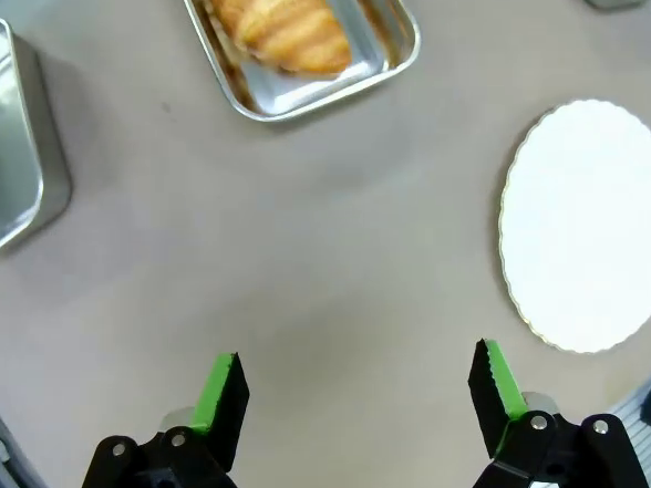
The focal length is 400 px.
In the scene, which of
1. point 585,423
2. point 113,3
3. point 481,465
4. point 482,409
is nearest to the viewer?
point 585,423

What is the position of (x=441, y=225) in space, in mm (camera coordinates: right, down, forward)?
(87, -14, 295)

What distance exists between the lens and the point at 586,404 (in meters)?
0.321

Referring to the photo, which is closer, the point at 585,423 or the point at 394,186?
the point at 585,423

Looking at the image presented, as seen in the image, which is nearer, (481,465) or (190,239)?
(190,239)

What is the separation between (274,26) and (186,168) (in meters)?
0.120

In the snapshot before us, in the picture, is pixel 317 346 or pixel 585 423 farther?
pixel 317 346

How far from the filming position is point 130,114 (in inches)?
10.80

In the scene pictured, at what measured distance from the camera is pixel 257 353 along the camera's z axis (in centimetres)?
29.7

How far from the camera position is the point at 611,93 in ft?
0.955

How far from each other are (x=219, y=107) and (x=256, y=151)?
0.143 feet

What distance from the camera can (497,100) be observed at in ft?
0.944

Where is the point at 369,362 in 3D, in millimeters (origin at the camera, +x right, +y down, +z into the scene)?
(34, 92, 303)

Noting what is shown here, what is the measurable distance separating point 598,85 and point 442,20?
0.161 m

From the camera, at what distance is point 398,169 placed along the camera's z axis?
0.290 metres

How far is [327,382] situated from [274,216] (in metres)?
0.135

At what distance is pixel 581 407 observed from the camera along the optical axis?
1.052 ft

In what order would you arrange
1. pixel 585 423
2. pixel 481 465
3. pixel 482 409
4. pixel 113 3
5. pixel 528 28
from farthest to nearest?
pixel 481 465, pixel 528 28, pixel 113 3, pixel 482 409, pixel 585 423

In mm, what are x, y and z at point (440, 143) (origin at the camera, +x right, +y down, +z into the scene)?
(86, -76, 289)

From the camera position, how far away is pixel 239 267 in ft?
0.953

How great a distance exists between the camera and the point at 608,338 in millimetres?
299

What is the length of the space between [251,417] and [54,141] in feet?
0.904

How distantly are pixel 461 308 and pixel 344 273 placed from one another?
0.319 ft
